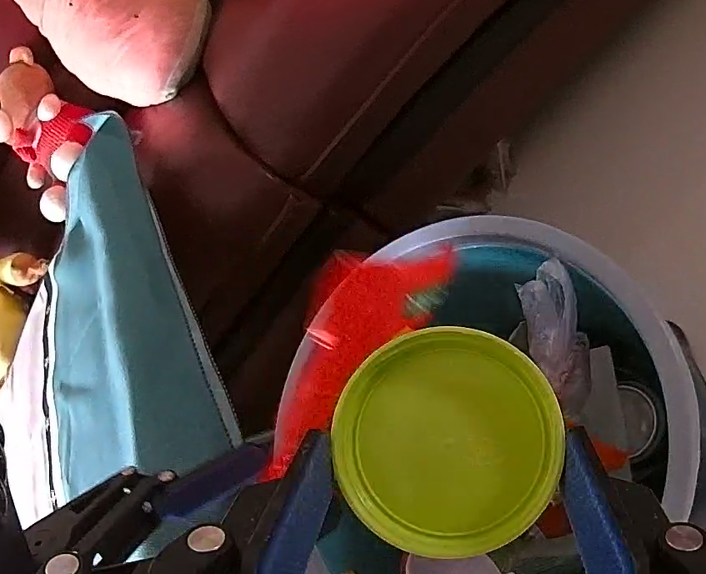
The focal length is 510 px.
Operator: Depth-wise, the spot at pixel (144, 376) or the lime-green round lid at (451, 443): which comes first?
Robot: the lime-green round lid at (451, 443)
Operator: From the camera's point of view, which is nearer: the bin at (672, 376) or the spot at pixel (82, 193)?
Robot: the bin at (672, 376)
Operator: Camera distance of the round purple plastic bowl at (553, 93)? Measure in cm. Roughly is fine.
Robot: not in view
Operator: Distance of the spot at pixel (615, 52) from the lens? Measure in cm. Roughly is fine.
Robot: about 69 cm
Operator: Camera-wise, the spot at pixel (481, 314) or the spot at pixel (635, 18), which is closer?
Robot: the spot at pixel (481, 314)
